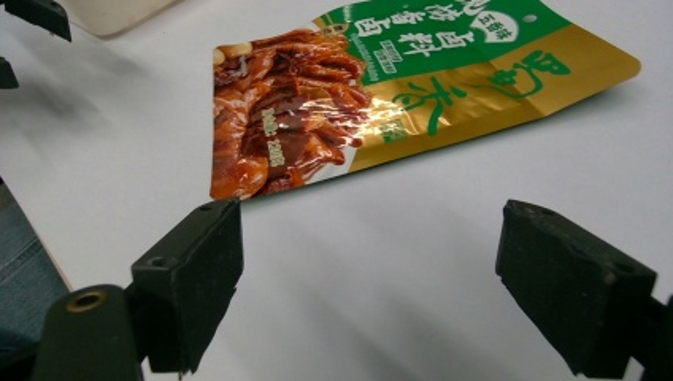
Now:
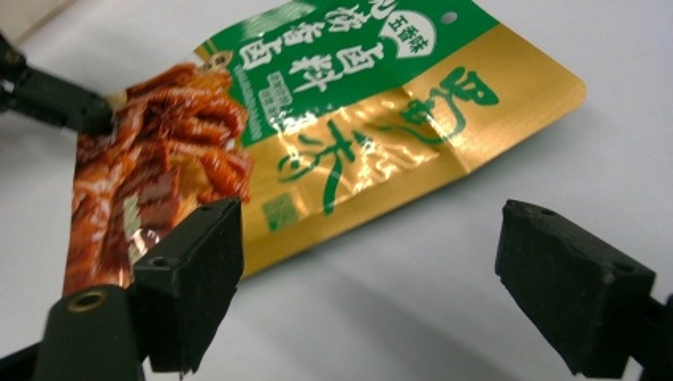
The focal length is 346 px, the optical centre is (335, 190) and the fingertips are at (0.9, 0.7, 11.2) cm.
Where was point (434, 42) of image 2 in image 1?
[516, 33]
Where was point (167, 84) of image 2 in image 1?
[291, 40]
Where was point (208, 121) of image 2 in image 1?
[330, 67]
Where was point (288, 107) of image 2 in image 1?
[399, 63]
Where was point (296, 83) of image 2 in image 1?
[404, 49]
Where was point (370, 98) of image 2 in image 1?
[463, 67]
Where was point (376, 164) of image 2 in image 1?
[470, 108]
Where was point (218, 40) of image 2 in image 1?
[334, 15]
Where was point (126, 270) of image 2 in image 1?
[264, 157]
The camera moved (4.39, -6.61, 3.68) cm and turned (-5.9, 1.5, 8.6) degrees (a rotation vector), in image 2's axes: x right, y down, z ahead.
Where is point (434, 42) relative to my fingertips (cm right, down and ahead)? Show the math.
Match in image 1: (516, 33)
Lens distortion: small
Without the rotation = (516, 33) rotated by (5.9, -1.5, -8.6) degrees = (486, -36)
Parallax in y = -36 - 42 = -78 px
Pixels from centre = -36 - 190 = -226 px
Depth = (focal length · move down - pixels from centre · move ahead) / parallax = (346 · (-6.61) - (-226) · 3.68) / (-78) = (-2287.06 - (-831.68)) / (-78) = -1455.38 / (-78) = 18.7 cm
Right of the camera = (x - centre x) · depth / focal length = (434 - 335) · 18.7 / 346 = 5.4 cm
Down from the camera = (y - centre y) · depth / focal length = (42 - 190) · 18.7 / 346 = -8.0 cm
Offset = (right, down, depth) - fingertips = (5.4, -8.0, 18.7) - (0.9, 0.7, 11.2) = (4.5, -8.7, 7.5) cm
Between the fingers? no
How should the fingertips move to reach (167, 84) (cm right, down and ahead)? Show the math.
Match in image 1: (291, 40)
Lens distortion: small
Without the rotation = (291, 40) rotated by (5.9, -1.5, -8.6) degrees = (253, 4)
Parallax in x = 253 - 167 = 86 px
Pixels from centre = 253 - 335 = -82 px
Depth = (focal length · move right - pixels from centre · move ahead) / parallax = (346 · 4.39 - (-82) · 3.68) / 86 = (1518.94 - (-301.76)) / 86 = 1820.7 / 86 = 21.2 cm
Right of the camera = (x - centre x) · depth / focal length = (167 - 335) · 21.2 / 346 = -10.3 cm
Down from the camera = (y - centre y) · depth / focal length = (84 - 190) · 21.2 / 346 = -6.5 cm
Offset = (right, down, depth) - fingertips = (-10.3, -6.5, 21.2) - (0.9, 0.7, 11.2) = (-11.2, -7.2, 10.0) cm
Between the fingers? no
